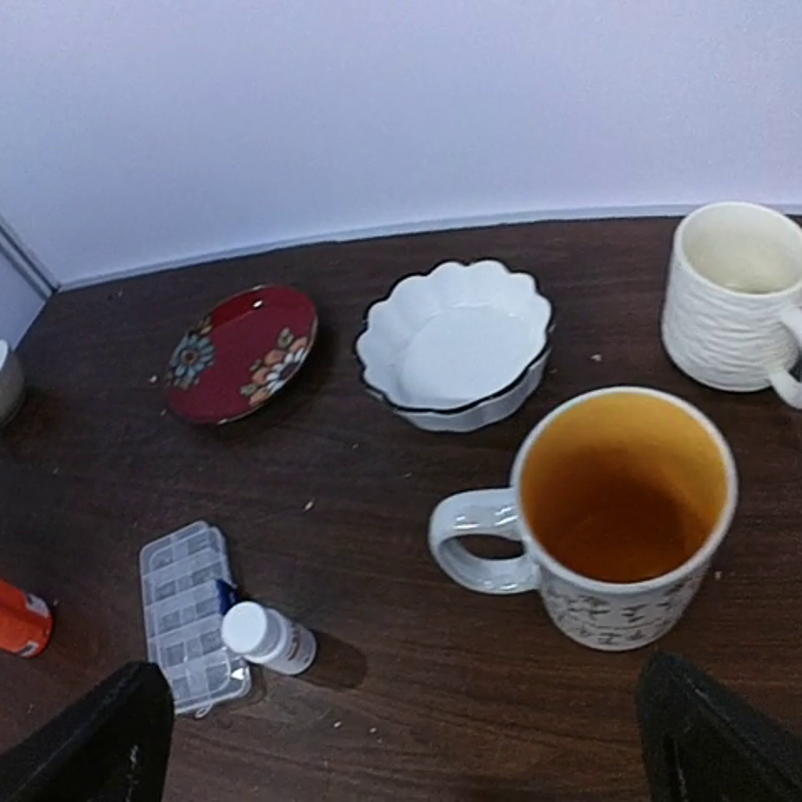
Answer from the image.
Input: Compared with the yellow-lined mug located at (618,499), which side edge of the frame is the white bottle located at (258,633) farther from, left or right?
Output: Right.
Input: Where, left or right, would the yellow-lined mug be in a top-bottom flipped copy of the picture?
Output: Right.
Input: Cropping in from just one edge, from which edge, bottom or top, would the white bottle located at (258,633) survive longer than the yellow-lined mug?
Output: Top.
Input: In a per-half count of items, which half's total, right or left, does the white bottle located at (258,633) add to?
Output: Left.
